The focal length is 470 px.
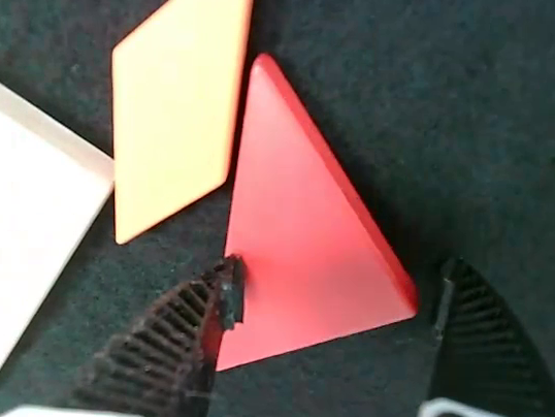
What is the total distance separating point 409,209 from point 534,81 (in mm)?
38

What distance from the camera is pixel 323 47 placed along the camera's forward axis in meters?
0.10

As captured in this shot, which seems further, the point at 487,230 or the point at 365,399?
the point at 365,399

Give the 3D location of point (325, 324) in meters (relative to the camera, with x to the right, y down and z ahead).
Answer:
(0.013, 0.031, 0.127)

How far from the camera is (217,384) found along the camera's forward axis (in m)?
0.16

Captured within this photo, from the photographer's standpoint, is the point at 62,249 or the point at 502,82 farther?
the point at 62,249

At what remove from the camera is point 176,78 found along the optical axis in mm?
96

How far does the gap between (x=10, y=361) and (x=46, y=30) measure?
0.381 feet

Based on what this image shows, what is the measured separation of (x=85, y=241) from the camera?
0.420 ft

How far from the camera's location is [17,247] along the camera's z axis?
0.13 metres

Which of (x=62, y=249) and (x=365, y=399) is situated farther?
(x=365, y=399)

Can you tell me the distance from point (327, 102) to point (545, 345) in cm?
9.5

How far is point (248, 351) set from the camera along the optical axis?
13.9 centimetres

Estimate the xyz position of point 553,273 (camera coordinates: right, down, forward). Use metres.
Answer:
(0.070, 0.016, 0.121)

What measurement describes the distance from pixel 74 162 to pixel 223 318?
5.2 cm

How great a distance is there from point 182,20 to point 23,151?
53 mm

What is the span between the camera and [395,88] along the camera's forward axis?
0.10 meters

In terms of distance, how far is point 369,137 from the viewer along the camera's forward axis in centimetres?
10.6

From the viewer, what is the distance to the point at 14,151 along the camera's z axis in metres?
0.11

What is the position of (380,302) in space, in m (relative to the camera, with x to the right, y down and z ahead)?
(0.026, 0.024, 0.119)

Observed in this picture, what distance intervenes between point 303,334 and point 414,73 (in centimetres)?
7.4

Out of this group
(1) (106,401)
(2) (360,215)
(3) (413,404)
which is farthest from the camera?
(3) (413,404)

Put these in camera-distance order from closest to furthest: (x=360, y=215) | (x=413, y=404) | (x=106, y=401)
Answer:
1. (x=106, y=401)
2. (x=360, y=215)
3. (x=413, y=404)
